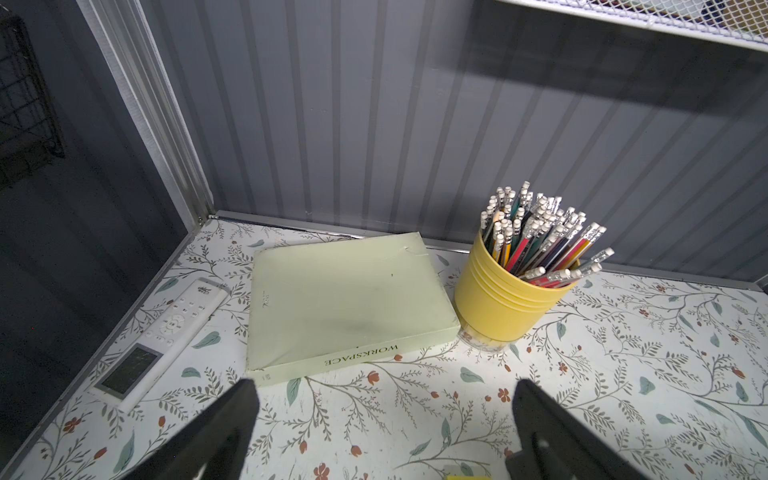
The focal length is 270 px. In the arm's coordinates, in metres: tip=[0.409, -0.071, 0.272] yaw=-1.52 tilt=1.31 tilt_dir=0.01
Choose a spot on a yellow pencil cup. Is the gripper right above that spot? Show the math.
Yellow pencil cup: pixel (500, 304)
Going straight down, the gripper lands: below the image
Error right in the image ≈ 0.156 m
Error up in the image ≈ 0.145 m
Image right, in the arm's axes = (cos(yaw), sin(yaw)) = (cos(-1.52), sin(-1.52)) = (0.051, -0.999)
Image up, in the arm's axes = (-sin(yaw), cos(yaw)) = (0.999, 0.051)
Move = error right * image right + error up * image up = 0.156 * (0.051, -0.999) + 0.145 * (0.999, 0.051) = (0.153, -0.148) m
Target = tip + move = (0.409, -0.071) + (0.153, -0.148) = (0.562, -0.219) m
Distance to move = sqrt(0.153^2 + (-0.148)^2) = 0.213 m
Lined up (within 0.02 m)? 0.213 >= 0.02, so no
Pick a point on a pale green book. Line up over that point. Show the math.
Pale green book: pixel (350, 302)
Going straight down, the gripper lands: below the image
Error right in the image ≈ -0.016 m
Error up in the image ≈ 0.182 m
Image right, in the arm's axes = (cos(yaw), sin(yaw)) = (cos(-1.52), sin(-1.52)) = (0.051, -0.999)
Image up, in the arm's axes = (-sin(yaw), cos(yaw)) = (0.999, 0.051)
Move = error right * image right + error up * image up = -0.016 * (0.051, -0.999) + 0.182 * (0.999, 0.051) = (0.181, 0.025) m
Target = tip + move = (0.409, -0.071) + (0.181, 0.025) = (0.590, -0.046) m
Distance to move = sqrt(0.181^2 + 0.025^2) = 0.183 m
Already lined up (within 0.02 m)? 0.183 >= 0.02, so no
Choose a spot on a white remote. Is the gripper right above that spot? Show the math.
White remote: pixel (124, 384)
Going straight down, the gripper lands: below the image
Error right in the image ≈ -0.254 m
Error up in the image ≈ 0.081 m
Image right, in the arm's axes = (cos(yaw), sin(yaw)) = (cos(-1.52), sin(-1.52)) = (0.051, -0.999)
Image up, in the arm's axes = (-sin(yaw), cos(yaw)) = (0.999, 0.051)
Move = error right * image right + error up * image up = -0.254 * (0.051, -0.999) + 0.081 * (0.999, 0.051) = (0.068, 0.258) m
Target = tip + move = (0.409, -0.071) + (0.068, 0.258) = (0.477, 0.187) m
Distance to move = sqrt(0.068^2 + 0.258^2) = 0.267 m
Lined up (within 0.02 m)? 0.267 >= 0.02, so no
